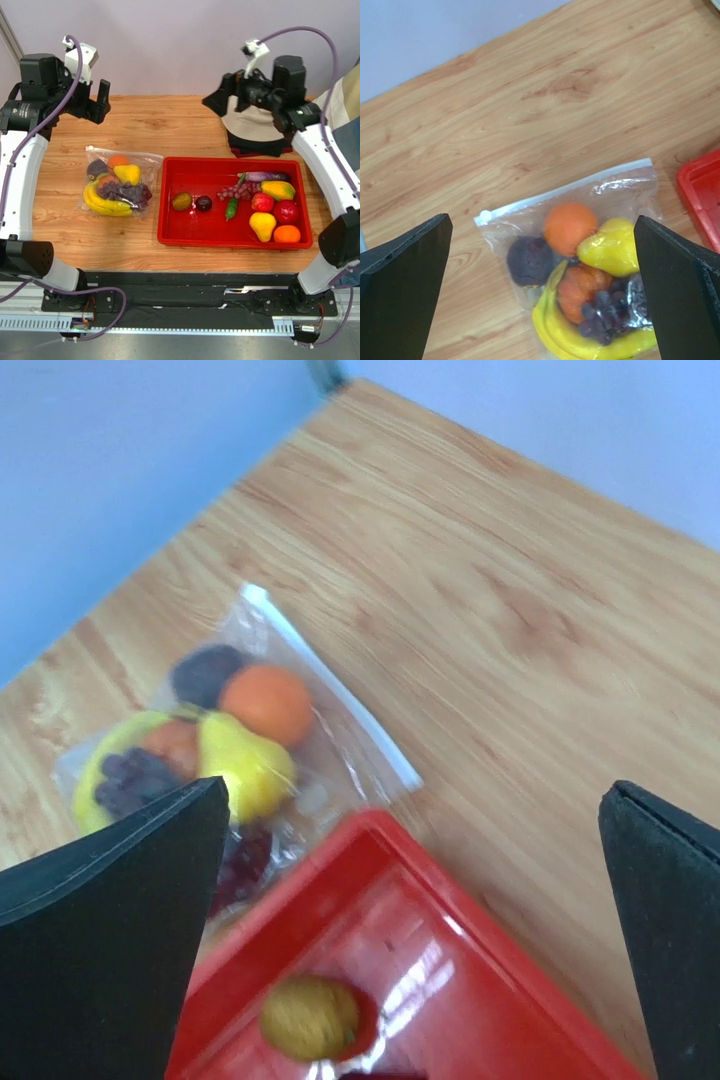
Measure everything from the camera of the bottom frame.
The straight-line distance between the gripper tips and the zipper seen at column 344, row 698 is 44 cm.
